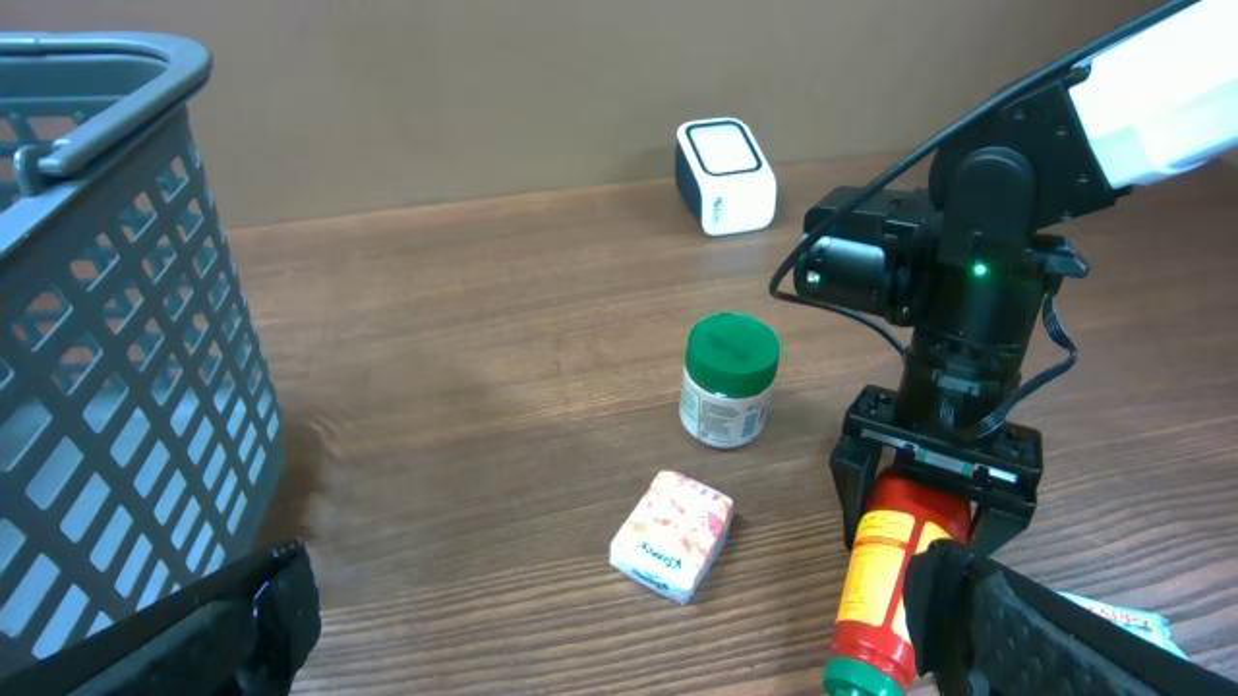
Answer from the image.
longest side of the green-lidded jar @ (732,354) ... 100 millimetres
required jaw opening for the green-lidded jar @ (732,354) ... 61 millimetres
the basket @ (140,406) distance from viewpoint ... 277 millimetres
